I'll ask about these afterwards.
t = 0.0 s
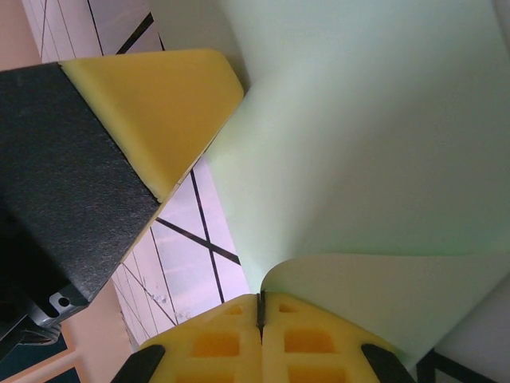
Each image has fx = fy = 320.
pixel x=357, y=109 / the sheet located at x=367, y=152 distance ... 1 cm.
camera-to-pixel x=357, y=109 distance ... 6 cm.
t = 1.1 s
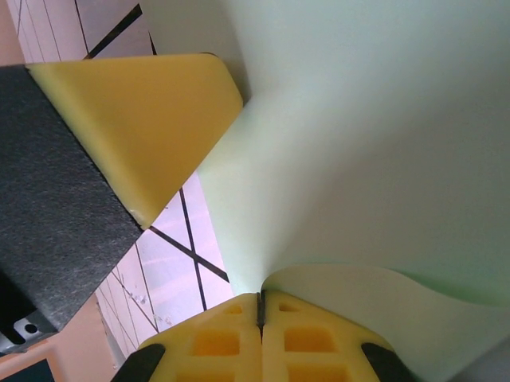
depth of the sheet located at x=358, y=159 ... 6 cm.
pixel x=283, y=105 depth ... 7 cm.
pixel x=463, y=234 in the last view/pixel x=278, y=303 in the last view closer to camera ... Pixel x=463, y=234 in the last view.
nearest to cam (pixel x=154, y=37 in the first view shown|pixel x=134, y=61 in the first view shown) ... Pixel x=134, y=61 in the first view shown.
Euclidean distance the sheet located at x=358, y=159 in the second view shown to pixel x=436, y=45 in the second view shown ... 2 cm.
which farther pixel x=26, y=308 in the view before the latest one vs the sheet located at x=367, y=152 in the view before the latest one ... Pixel x=26, y=308 in the view before the latest one.
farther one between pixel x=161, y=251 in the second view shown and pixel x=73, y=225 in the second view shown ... Pixel x=161, y=251 in the second view shown.
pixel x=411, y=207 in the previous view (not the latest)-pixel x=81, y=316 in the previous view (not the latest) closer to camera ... Pixel x=411, y=207 in the previous view (not the latest).
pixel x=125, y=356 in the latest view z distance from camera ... 49 cm.
